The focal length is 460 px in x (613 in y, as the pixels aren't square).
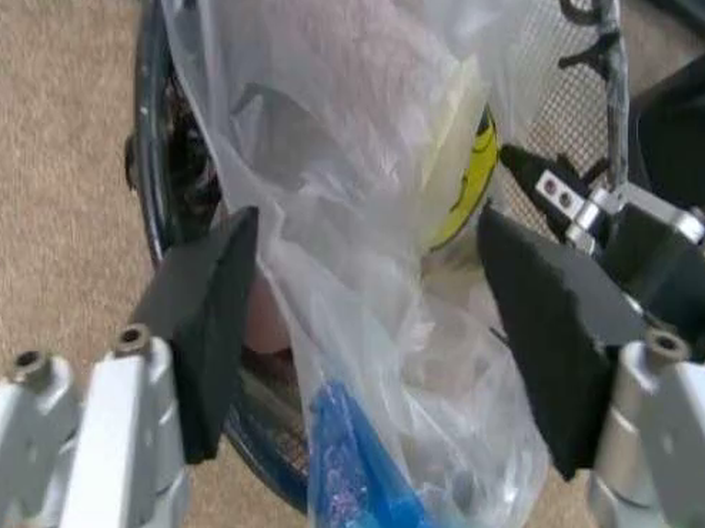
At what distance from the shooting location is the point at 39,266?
1.328ft

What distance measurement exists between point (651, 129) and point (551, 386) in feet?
2.653

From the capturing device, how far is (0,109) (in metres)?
0.414

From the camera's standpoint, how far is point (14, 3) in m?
0.435

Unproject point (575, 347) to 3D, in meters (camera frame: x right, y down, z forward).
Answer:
(0.044, 0.012, 0.094)

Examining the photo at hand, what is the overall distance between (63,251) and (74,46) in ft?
0.541

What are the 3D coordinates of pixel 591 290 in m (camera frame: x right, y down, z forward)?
(0.049, 0.004, 0.098)

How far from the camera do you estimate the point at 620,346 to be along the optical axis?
87 mm

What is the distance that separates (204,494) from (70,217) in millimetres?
233

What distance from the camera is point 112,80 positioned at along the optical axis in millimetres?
466

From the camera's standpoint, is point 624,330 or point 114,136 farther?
point 114,136

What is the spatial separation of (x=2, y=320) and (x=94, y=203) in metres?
0.109

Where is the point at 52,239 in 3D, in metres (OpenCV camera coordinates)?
(-0.278, -0.017, 0.414)

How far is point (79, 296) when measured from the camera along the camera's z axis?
1.360ft

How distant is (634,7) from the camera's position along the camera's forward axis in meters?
0.898

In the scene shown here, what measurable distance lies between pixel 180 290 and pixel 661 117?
85.1 cm

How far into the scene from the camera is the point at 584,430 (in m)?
0.094

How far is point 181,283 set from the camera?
0.097m

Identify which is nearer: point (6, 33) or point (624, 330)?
point (624, 330)
